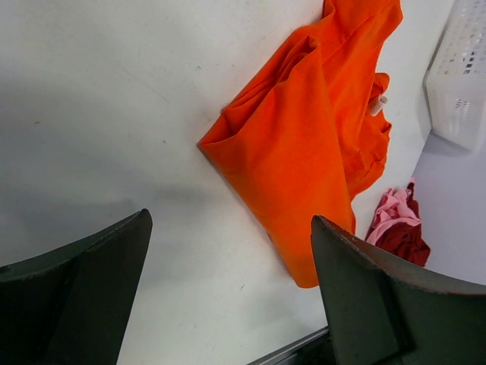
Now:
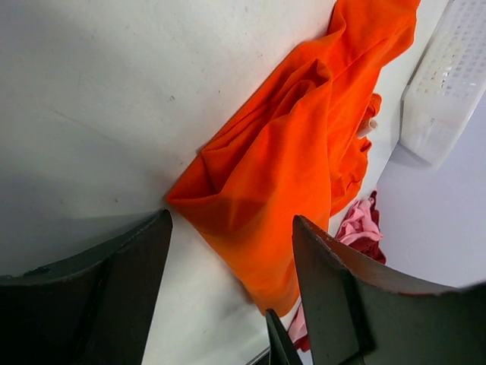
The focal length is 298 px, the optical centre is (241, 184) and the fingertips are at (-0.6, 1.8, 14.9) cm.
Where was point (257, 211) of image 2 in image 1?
[270, 155]
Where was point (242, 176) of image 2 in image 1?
[254, 126]
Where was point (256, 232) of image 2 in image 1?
[271, 174]
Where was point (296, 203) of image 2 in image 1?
[305, 154]
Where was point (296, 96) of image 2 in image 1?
[293, 65]
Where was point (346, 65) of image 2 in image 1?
[341, 43]
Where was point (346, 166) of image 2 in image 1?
[365, 143]
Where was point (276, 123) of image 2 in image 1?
[278, 86]
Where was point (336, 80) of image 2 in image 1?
[333, 55]
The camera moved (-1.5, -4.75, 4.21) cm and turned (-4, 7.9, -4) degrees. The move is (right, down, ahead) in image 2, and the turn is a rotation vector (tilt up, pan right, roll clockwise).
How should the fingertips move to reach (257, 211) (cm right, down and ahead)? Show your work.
Same point in image 1: (270, 155)
Lens distortion: small
Corrected for the turn = (270, 155) rotated by (4, -7.9, 4) degrees = (232, 135)
Disparity in y = 135 − 211 = -76 px
Pixels from centre = 135 − 184 = -49 px
Depth = (focal length × move down − pixels from centre × move ahead) / disparity = (298 × (-4.75) − (-49) × 4.21) / (-76) = (-1415.5 − (-206.29)) / (-76) = -1209.21 / (-76) = 15.9 cm
Right of the camera = (x − centre x) × depth / focal length = (257 − 241) × 15.9 / 298 = 0.9 cm
Down from the camera = (y − centre y) × depth / focal length = (211 − 184) × 15.9 / 298 = 1.4 cm
Offset = (right, down, depth) − fingertips = (0.9, 1.4, 15.9) − (-0.6, 1.8, 14.9) = (1.5, -0.4, 1.0) cm
Between the fingers? maybe
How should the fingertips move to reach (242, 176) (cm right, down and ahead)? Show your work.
Same point in image 1: (254, 126)
Lens distortion: small
Corrected for the turn = (254, 126) rotated by (4, -7.9, 4) degrees = (218, 104)
Disparity in y = 104 − 176 = -72 px
Pixels from centre = 104 − 184 = -80 px
Depth = (focal length × move down − pixels from centre × move ahead) / disparity = (298 × (-4.75) − (-80) × 4.21) / (-72) = (-1415.5 − (-336.8)) / (-72) = -1078.7 / (-72) = 15.0 cm
Right of the camera = (x − centre x) × depth / focal length = (242 − 241) × 15.0 / 298 = 0.1 cm
Down from the camera = (y − centre y) × depth / focal length = (176 − 184) × 15.0 / 298 = -0.4 cm
Offset = (right, down, depth) − fingertips = (0.1, -0.4, 15.0) − (-0.6, 1.8, 14.9) = (0.7, -2.2, 0.1) cm
Between the fingers? no
